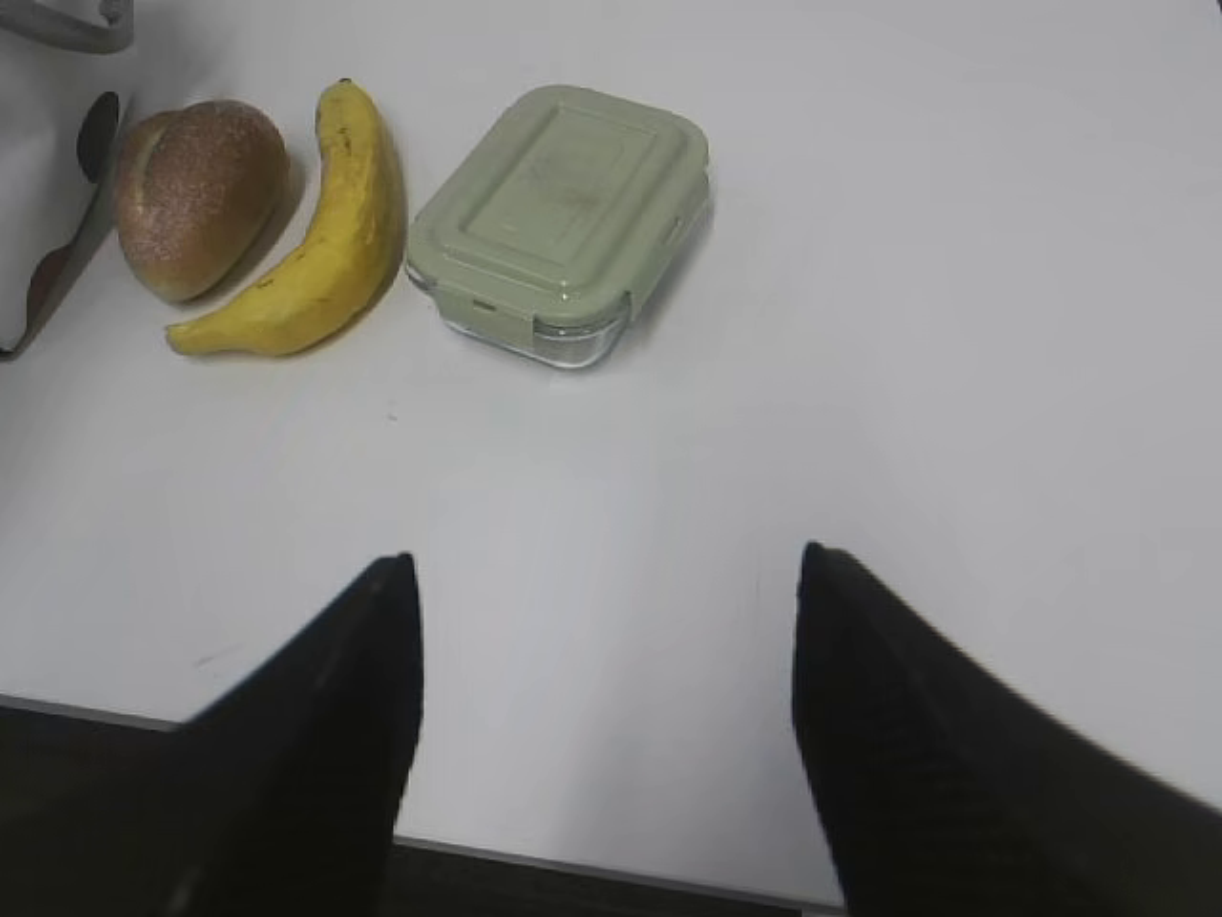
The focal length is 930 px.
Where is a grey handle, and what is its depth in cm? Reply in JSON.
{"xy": [44, 29], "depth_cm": 42.3}
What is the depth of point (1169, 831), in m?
0.064
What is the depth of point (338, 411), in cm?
42.6
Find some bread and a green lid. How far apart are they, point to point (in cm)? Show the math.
Bread: at (201, 176), depth ≈ 42.8 cm
Green lid: at (558, 228), depth ≈ 40.5 cm
Gap in the image plane ≈ 16.6 cm
Depth gap = 42.8 − 40.5 = 2.3 cm
Total distance = √(gap in the image plane² + depth gap²) = √(16.6² + 2.3²) = 16.8 cm
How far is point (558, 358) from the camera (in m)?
0.405
